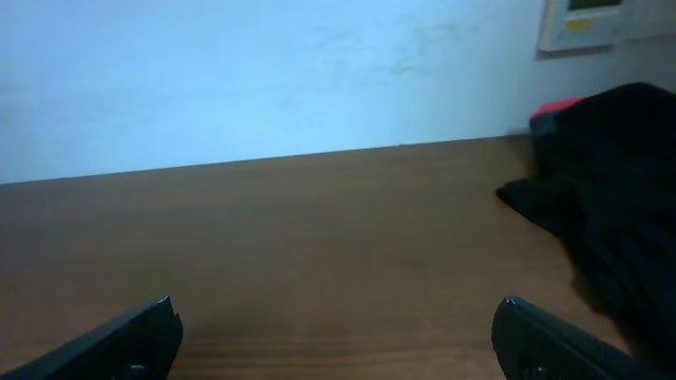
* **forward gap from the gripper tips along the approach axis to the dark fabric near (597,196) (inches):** 9.4
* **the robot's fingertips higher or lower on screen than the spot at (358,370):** higher
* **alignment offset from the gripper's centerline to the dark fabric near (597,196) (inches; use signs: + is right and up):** (+10.4, -3.1)
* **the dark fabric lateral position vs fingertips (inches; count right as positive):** +10.4
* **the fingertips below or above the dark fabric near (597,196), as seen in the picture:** below
